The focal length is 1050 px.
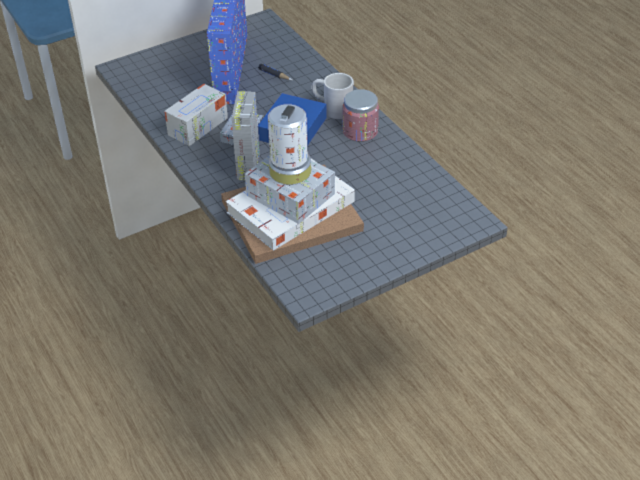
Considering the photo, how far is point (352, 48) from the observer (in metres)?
3.829

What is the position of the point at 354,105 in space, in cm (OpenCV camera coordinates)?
(7.7, -29.9, 233.9)

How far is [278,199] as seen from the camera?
2113 mm

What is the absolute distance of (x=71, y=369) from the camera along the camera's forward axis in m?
2.763

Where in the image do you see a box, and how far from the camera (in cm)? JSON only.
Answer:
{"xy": [290, 196], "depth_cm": 208.7}

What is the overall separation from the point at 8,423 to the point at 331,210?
106.6 centimetres

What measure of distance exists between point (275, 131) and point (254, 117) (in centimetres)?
23.7

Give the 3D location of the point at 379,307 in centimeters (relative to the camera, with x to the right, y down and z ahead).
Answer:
(16.4, 18.6, 290.6)

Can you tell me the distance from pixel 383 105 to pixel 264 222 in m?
1.549

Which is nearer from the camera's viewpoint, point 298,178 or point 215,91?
point 298,178

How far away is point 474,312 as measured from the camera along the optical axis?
2.887m

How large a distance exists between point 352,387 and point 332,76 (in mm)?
803

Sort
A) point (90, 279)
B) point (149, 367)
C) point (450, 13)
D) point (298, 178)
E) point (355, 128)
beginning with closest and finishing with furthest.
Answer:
point (298, 178) → point (355, 128) → point (149, 367) → point (90, 279) → point (450, 13)

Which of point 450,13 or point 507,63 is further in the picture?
point 450,13

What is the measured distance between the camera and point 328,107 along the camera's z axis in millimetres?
2448

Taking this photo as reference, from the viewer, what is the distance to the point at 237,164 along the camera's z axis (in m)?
2.275

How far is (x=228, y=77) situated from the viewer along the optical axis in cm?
245.3

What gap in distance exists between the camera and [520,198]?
3.224 meters
